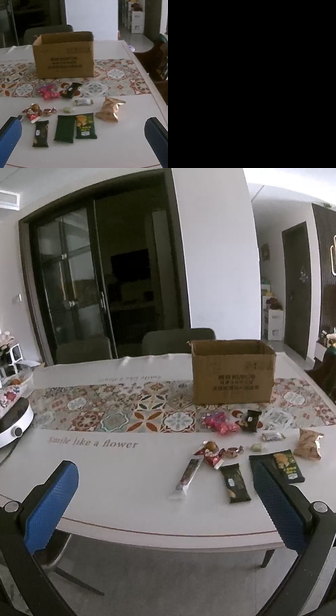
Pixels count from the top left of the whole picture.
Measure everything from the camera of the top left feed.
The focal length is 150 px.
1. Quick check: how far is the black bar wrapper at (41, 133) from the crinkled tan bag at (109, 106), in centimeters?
19.7 cm
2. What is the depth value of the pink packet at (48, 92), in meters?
0.488 m
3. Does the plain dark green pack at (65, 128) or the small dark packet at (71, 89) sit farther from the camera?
The small dark packet
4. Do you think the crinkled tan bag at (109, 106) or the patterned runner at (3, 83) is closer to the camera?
The crinkled tan bag
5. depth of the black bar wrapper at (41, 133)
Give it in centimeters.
35.6 cm
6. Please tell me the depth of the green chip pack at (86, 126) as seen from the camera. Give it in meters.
0.370 m
